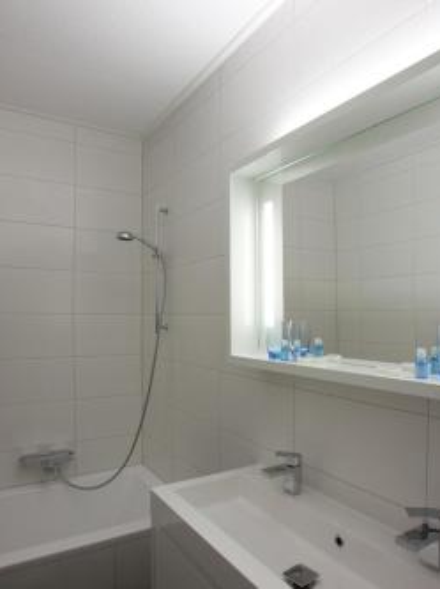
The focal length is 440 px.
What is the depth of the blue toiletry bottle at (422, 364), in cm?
100.4
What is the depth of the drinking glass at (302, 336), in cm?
144.4
